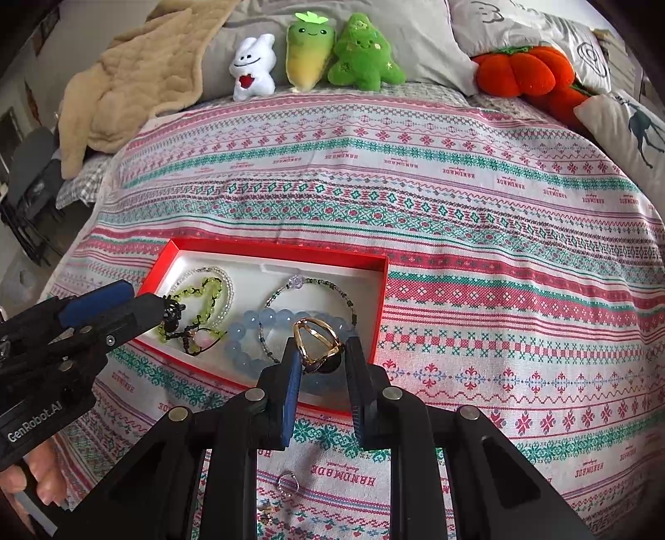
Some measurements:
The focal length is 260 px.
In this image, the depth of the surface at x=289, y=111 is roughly 0.337 m.
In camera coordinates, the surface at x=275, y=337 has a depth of 0.150 m.
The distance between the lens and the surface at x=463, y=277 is 0.190 m.
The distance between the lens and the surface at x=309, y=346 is 0.131 m.
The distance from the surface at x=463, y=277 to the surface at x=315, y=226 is 0.139 m.
